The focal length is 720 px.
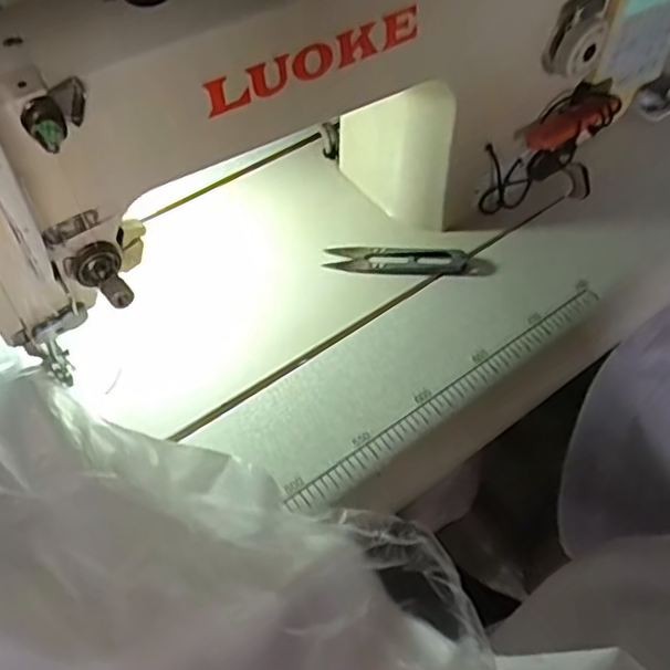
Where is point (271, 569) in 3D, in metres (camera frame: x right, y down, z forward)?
(-0.032, 0.117, 0.358)

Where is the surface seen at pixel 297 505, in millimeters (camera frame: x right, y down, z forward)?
(-22, 100, 417)

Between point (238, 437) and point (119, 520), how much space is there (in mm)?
106

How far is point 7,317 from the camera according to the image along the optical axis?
369 mm

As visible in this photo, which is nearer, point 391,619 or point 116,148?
point 116,148

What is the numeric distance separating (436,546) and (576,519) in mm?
438

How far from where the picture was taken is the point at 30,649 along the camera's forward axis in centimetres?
31.9

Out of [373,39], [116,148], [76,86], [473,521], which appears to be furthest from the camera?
[473,521]

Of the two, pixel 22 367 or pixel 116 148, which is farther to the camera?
pixel 22 367

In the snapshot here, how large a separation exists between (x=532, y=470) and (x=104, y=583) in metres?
1.180

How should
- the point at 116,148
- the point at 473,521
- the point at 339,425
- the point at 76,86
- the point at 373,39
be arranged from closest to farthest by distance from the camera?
the point at 76,86 < the point at 116,148 < the point at 373,39 < the point at 339,425 < the point at 473,521

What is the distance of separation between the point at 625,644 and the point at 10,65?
0.505 metres

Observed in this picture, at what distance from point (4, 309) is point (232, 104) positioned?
0.505ft

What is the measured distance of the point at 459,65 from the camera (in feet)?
1.576

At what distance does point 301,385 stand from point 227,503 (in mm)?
115

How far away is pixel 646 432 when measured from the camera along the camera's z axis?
0.692m

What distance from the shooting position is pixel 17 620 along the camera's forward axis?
32.3 cm

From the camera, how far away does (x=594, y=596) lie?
511mm

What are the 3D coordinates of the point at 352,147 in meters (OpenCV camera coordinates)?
(0.013, -0.146, 0.558)

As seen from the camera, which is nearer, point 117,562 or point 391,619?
point 117,562

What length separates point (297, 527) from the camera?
1.221ft

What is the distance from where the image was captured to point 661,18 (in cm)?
51.9

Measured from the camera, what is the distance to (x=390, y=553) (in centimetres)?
39.0
